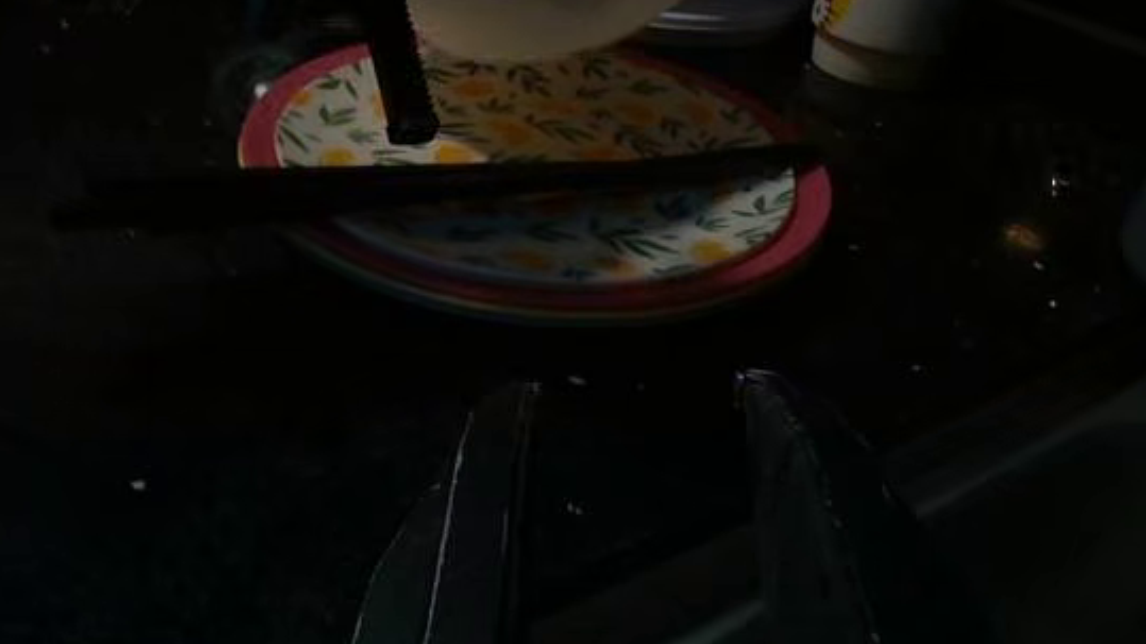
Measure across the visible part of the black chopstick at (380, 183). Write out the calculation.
Real size ≈ 25.2 cm
Endpoints: (51, 213), (807, 146)
Apparent size = √((807 - 51)² + (213 - 146)²) = 759 px
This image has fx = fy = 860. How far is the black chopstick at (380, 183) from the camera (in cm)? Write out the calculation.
Distance = focal length × real size / apparent size = 860 × 25.2 / 759 = 28.6 cm
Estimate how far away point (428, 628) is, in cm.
6.8
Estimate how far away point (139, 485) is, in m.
0.199
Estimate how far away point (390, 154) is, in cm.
31.4
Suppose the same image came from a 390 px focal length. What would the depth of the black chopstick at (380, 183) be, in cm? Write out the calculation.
Distance = focal length × real size / apparent size = 390 × 25.2 / 759 = 12.9 cm
